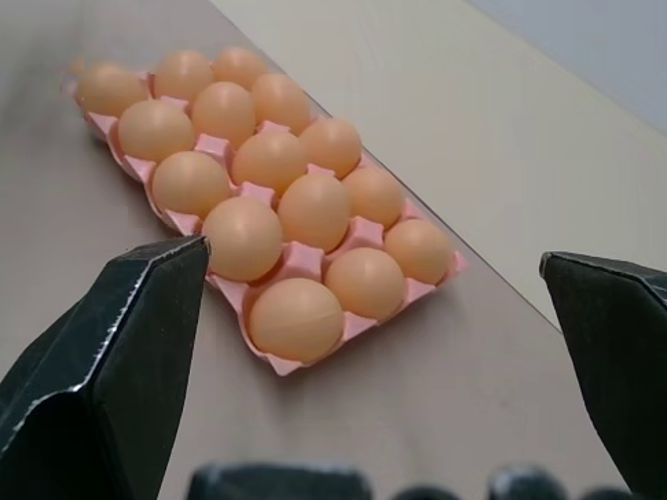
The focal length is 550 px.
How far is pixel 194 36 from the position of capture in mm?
468

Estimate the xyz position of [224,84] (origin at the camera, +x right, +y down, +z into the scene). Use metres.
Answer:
(-0.068, -0.104, 0.336)

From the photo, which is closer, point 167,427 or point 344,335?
point 167,427

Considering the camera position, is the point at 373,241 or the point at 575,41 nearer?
the point at 373,241

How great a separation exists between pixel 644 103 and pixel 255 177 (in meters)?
0.52

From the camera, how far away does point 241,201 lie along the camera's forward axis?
0.27 meters

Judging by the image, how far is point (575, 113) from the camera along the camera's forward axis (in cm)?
58.7

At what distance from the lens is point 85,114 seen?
320 mm

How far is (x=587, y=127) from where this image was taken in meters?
0.57

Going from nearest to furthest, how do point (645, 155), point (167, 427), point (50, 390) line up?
1. point (50, 390)
2. point (167, 427)
3. point (645, 155)

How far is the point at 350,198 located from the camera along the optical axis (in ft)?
1.02

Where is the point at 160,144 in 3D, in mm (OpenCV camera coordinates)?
(-96, -59, 300)

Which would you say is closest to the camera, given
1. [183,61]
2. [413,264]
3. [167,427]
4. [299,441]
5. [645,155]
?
[167,427]

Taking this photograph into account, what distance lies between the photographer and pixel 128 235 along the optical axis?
0.30m

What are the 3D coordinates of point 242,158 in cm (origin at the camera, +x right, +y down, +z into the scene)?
(-5.1, -5.2, 30.6)

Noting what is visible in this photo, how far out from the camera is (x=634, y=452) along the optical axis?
0.07 meters

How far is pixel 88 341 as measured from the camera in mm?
62

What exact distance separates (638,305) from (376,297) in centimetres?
19.3

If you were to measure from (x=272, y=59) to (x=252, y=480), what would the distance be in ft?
1.56

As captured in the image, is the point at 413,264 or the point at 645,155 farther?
the point at 645,155

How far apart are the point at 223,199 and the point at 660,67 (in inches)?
21.55

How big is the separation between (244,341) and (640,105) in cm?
56.6

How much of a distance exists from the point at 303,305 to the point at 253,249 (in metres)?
0.04
